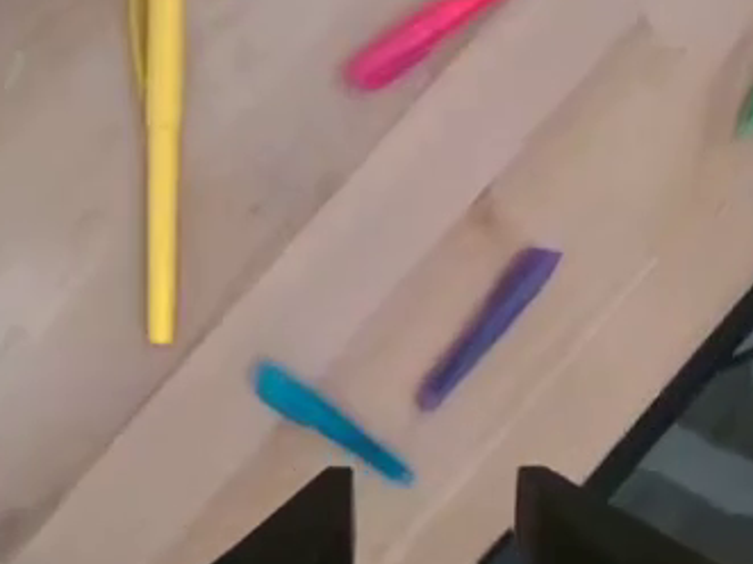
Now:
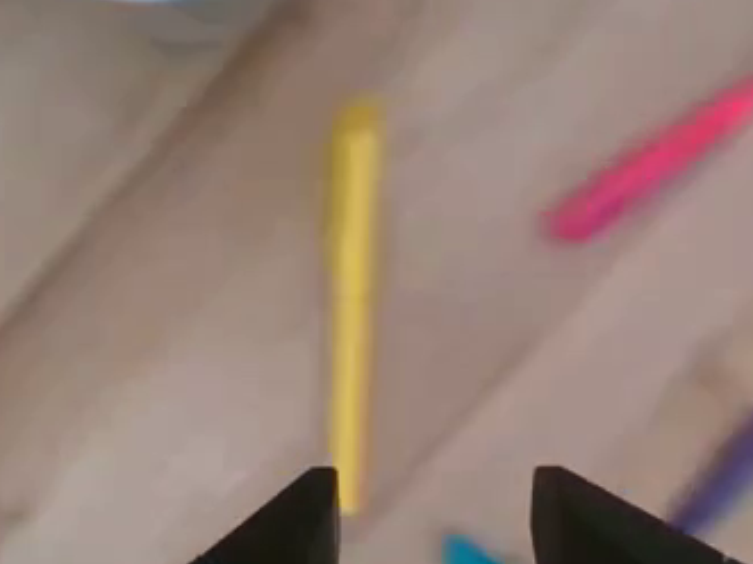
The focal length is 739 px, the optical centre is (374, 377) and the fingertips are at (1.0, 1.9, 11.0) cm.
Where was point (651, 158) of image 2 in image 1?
[437, 16]
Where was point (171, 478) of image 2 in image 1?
out of view
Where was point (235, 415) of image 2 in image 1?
[43, 245]
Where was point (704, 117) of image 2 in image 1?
out of view
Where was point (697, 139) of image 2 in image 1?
[477, 2]
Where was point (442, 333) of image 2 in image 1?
[250, 171]
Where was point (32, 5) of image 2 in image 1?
out of view
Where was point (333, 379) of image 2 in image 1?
[145, 210]
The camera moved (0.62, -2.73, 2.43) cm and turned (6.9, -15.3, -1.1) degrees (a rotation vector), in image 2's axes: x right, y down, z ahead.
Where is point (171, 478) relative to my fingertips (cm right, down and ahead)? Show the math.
In image 1: out of view, so can't triangulate
Depth ≈ 25.2 cm
Right of the camera = (x - centre x) * depth / focal length = (171 - 374) * 25.2 / 739 = -6.9 cm
Down from the camera = (y - centre y) * depth / focal length = (478 - 377) * 25.2 / 739 = 3.4 cm
Offset = (right, down, depth) - fingertips = (-6.9, 3.4, 25.2) - (1.0, 1.9, 11.0) = (-7.9, 1.5, 14.2) cm
Between the fingers? no
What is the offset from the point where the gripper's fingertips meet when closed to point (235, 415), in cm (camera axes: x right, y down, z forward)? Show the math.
In image 1: (43, 245)
Lens distortion: small
With the camera's turn undone = (43, 245) rotated by (-6.9, 15.3, 1.1) degrees = (264, 338)
Shift in y = 338 - 415 = -77 px
Pixels from centre = 338 - 377 = -39 px
Depth = (focal length * move down - pixels from centre * move ahead) / shift = (739 * (-2.73) - (-39) * 2.43) / (-77) = (-2017.47 - (-94.77)) / (-77) = -1922.7 / (-77) = 25.0 cm
Right of the camera = (x - centre x) * depth / focal length = (235 - 374) * 25.0 / 739 = -4.7 cm
Down from the camera = (y - centre y) * depth / focal length = (415 - 377) * 25.0 / 739 = 1.3 cm
Offset = (right, down, depth) - fingertips = (-4.7, 1.3, 25.0) - (1.0, 1.9, 11.0) = (-5.7, -0.6, 14.0) cm
Between the fingers? no
